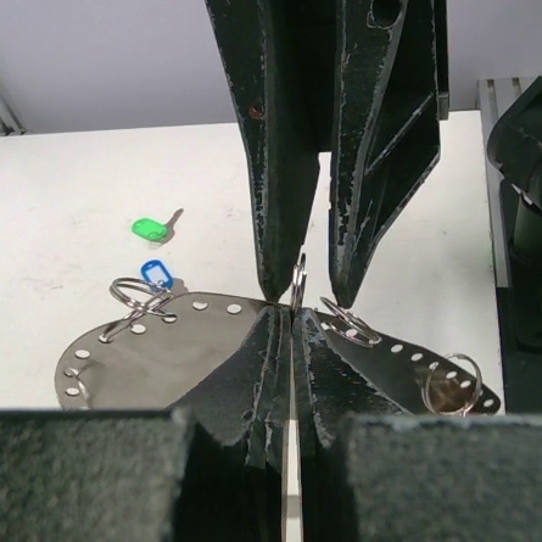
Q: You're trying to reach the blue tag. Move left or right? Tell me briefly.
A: Left.
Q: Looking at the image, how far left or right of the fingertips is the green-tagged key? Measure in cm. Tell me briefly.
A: Estimate: 15.5 cm left.
